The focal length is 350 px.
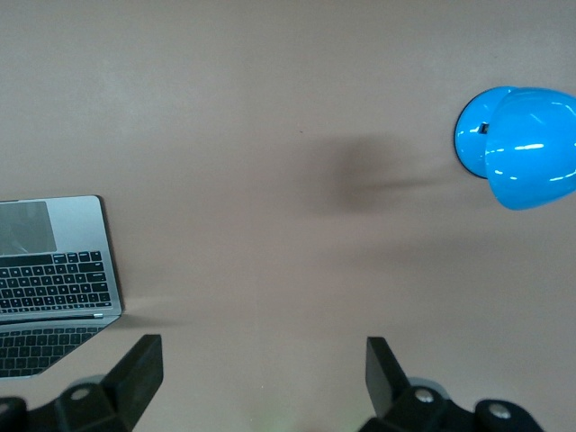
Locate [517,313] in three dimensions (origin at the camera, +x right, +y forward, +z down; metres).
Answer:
(0.411, 0.622, 0.174)

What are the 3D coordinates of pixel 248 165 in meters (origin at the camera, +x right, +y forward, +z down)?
(-0.066, 0.552, -0.083)

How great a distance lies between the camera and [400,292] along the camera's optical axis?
60.8 cm

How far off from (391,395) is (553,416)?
80.7cm

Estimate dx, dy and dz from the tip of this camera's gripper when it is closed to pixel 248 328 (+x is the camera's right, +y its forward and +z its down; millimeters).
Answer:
(-63, 454, 138)

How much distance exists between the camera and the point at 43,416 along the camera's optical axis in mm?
101

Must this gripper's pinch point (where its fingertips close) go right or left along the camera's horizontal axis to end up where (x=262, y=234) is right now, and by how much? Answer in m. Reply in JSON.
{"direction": "left", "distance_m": 0.035}

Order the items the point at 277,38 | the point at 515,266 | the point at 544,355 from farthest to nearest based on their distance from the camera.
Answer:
1. the point at 544,355
2. the point at 515,266
3. the point at 277,38

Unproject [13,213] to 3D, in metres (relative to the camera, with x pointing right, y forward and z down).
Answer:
(-0.444, 0.552, -0.006)

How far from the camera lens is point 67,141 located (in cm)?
53.7

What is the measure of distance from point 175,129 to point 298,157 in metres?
0.20

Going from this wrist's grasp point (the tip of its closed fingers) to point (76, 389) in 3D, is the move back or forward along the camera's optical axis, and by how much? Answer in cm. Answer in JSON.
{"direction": "back", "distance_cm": 5.6}

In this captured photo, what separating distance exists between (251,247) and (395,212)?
0.24 meters

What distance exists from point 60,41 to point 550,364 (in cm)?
99.2

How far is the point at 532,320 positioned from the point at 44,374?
2.934ft

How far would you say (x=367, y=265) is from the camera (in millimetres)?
595

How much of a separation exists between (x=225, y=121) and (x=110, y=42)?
199 millimetres

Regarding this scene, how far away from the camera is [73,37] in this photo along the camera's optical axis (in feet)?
1.65

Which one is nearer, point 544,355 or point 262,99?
point 262,99

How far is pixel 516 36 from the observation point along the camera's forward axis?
517 millimetres

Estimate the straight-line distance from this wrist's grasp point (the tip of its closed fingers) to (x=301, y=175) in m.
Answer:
0.41

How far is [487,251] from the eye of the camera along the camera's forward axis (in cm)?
59.4

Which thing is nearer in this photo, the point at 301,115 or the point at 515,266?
the point at 301,115

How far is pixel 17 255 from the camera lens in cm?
56.7

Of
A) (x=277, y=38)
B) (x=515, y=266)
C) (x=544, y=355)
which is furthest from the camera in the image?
(x=544, y=355)

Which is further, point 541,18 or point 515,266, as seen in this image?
point 515,266

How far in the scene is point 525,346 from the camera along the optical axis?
0.64 meters
